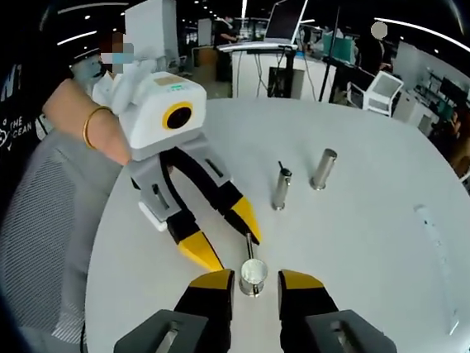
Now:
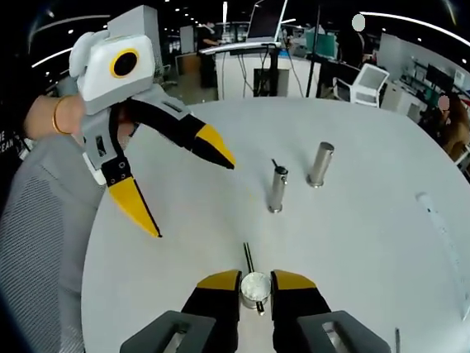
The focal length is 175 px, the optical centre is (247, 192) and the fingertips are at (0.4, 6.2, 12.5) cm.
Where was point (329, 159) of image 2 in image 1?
[332, 165]
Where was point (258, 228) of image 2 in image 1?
[260, 223]
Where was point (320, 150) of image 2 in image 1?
[324, 155]
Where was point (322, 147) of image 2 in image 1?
[326, 153]
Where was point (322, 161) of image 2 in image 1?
[325, 166]
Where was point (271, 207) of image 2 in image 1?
[274, 204]
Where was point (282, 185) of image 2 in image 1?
[286, 186]
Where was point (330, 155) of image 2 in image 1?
[333, 161]
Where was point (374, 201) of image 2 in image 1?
[372, 208]
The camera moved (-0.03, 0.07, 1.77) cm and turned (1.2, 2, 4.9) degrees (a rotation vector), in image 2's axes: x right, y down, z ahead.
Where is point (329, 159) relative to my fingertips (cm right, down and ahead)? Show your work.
Same point in image 1: (332, 165)
Lens distortion: small
Corrected for the turn = (332, 165) rotated by (-1.2, -2, -4.9) degrees = (322, 162)
Disparity in x = 322 − 329 = -7 px, too small to triangulate
Estimated depth ≈ 20.0 cm
Right of the camera ≈ 10.4 cm
Down from the camera ≈ -4.2 cm
Offset = (right, down, depth) − fingertips = (10.4, -4.2, 20.0) − (0.4, 6.2, 12.5) = (10.0, -10.4, 7.5) cm
Between the fingers? no
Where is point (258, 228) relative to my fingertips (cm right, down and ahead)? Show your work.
Same point in image 1: (260, 223)
Lens distortion: small
Corrected for the turn = (260, 223) rotated by (-1.2, -2, -4.9) degrees = (257, 226)
Disparity in y = 226 − 228 = -2 px, too small to triangulate
Estimated depth ≈ 19.4 cm
Right of the camera = (x − centre x) × depth ÷ focal length = (258 − 247) × 19.4 ÷ 175 = 1.2 cm
Down from the camera = (y − centre y) × depth ÷ focal length = (228 − 192) × 19.4 ÷ 175 = 4.0 cm
Offset = (right, down, depth) − fingertips = (1.2, 4.0, 19.4) − (0.4, 6.2, 12.5) = (0.8, -2.2, 6.9) cm
Between the fingers? no
